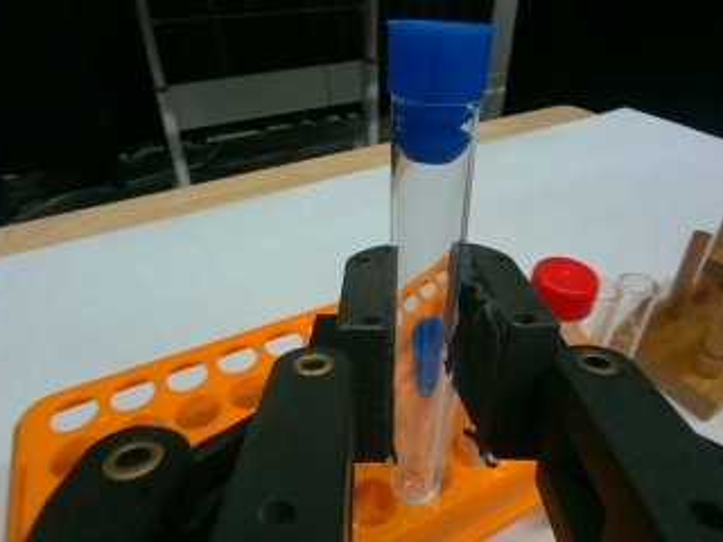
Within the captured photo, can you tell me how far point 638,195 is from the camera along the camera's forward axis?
457mm

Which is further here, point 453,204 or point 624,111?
point 624,111

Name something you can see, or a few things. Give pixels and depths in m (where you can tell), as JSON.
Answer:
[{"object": "blue cap", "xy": [437, 132], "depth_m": 0.066}, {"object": "uncapped clear tube", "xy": [638, 306]}, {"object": "orange rack", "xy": [159, 396], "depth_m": 0.211}]

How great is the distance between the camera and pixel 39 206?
172.7 cm

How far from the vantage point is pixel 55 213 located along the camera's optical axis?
5.502 ft

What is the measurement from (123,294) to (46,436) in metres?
0.162

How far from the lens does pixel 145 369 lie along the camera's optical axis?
223 millimetres

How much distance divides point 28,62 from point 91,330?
5.094 feet

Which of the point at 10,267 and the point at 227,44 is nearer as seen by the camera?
the point at 10,267

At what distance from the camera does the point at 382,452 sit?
0.086 metres

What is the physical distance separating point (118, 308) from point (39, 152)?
168.2 centimetres

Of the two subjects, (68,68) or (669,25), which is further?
(68,68)

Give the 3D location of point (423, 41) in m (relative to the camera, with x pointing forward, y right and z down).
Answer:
(0.060, 0.008, -0.028)

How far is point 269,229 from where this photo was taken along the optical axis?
0.416 metres

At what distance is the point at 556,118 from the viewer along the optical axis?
68.3cm

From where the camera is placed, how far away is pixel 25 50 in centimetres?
144.7

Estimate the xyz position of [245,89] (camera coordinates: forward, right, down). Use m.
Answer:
(1.723, -0.403, -0.634)

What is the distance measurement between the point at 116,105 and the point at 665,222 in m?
2.024
